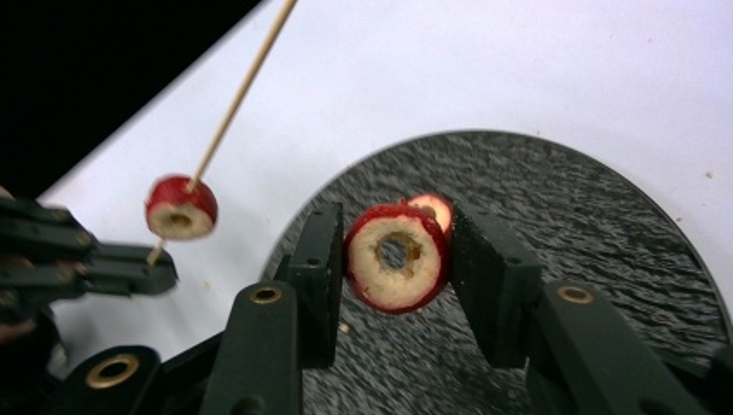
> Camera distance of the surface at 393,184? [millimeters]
225 mm
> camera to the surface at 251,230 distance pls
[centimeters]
27.3 cm
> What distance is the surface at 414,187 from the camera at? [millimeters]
220 mm
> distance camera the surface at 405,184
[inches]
8.7 in
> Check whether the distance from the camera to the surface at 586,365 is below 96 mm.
Yes
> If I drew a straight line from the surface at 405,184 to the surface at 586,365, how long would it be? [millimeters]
175 mm
